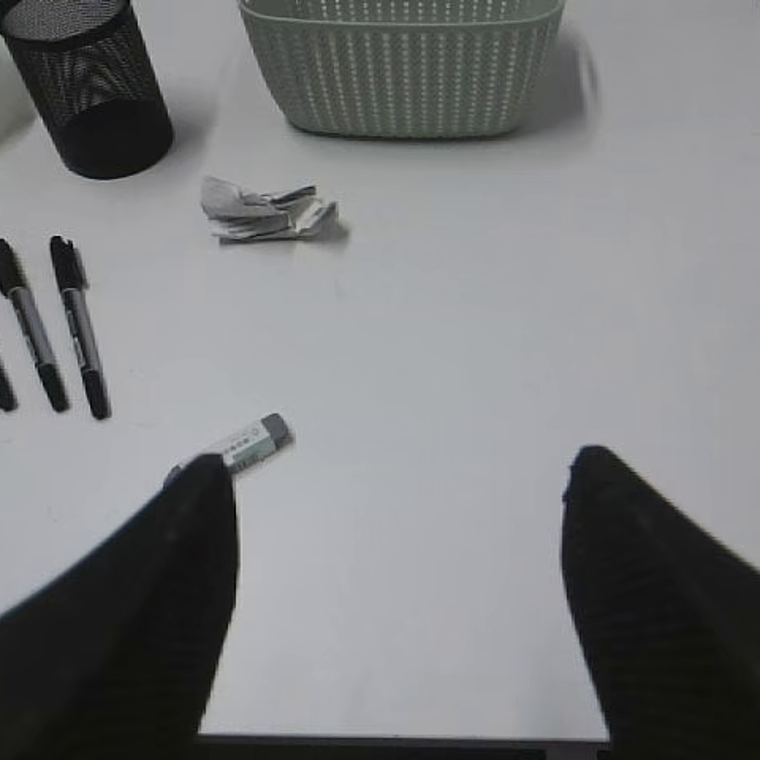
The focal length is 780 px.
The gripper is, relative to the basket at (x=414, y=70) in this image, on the left.
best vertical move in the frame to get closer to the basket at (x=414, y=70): up
